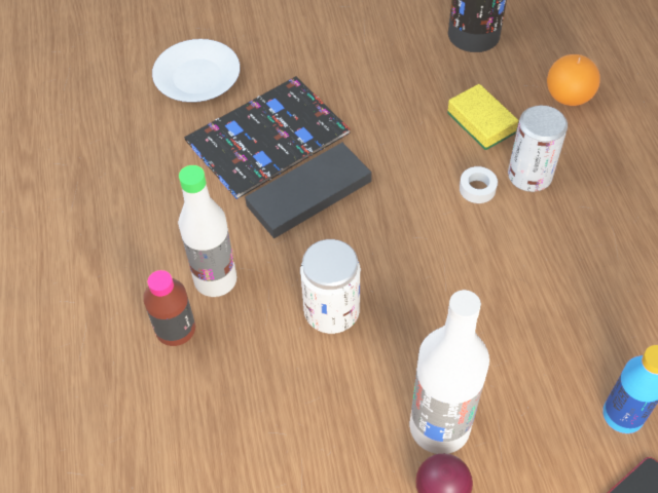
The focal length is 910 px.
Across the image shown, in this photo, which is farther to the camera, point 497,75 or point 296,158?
point 497,75

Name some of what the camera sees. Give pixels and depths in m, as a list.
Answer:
- ball (443,475): 1.038 m
- sponge (482,116): 1.391 m
- bottle (169,309): 1.142 m
- box (307,189): 1.327 m

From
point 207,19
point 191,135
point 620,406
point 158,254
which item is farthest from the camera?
point 207,19

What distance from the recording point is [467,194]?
4.367ft

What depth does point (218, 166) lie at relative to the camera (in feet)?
4.505

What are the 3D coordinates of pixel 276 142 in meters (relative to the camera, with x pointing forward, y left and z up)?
(1.399, 0.081, 0.161)

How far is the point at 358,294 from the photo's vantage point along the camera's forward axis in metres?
1.177

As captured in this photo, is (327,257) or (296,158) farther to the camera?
(296,158)

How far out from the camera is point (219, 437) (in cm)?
113.9

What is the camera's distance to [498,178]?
136.2 centimetres

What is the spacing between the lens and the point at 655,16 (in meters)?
1.552

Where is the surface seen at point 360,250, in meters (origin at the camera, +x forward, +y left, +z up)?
(1.294, -0.045, -0.005)

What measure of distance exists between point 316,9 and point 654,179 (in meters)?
0.636

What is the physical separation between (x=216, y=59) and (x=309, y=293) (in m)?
0.539

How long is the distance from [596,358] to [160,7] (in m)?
0.946

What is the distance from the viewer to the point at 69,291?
1265 mm

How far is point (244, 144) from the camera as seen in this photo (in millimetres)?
1397

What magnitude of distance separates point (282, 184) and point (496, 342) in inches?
15.16
